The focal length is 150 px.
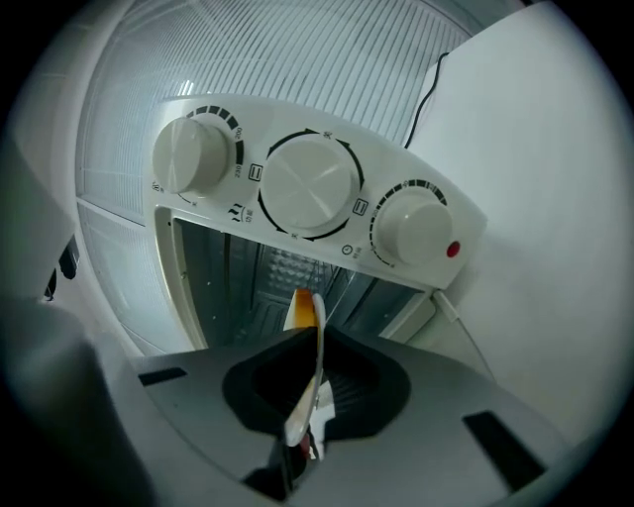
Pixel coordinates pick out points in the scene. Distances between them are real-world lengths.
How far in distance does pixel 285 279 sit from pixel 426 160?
1.385 ft

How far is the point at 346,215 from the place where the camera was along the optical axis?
0.076 metres

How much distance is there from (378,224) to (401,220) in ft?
0.044

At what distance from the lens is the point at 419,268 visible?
0.312ft

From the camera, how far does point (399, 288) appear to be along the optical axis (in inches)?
5.74

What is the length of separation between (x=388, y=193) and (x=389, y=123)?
0.377 metres

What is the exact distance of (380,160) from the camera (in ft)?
0.212

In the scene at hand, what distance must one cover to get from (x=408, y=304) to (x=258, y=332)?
0.349 meters

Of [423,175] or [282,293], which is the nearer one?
[423,175]

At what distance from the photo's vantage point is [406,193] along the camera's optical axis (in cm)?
7.1

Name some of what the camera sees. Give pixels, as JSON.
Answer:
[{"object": "crust", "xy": [300, 309]}]

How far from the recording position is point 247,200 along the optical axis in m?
0.071

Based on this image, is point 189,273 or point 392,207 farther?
point 189,273

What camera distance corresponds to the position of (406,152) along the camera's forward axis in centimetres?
6.2

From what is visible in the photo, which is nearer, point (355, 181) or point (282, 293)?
point (355, 181)

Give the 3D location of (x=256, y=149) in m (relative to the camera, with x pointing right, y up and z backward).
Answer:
(-0.030, 0.050, -0.060)

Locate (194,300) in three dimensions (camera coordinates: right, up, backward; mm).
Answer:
(-137, -52, -133)

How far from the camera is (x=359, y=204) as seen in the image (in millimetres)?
74
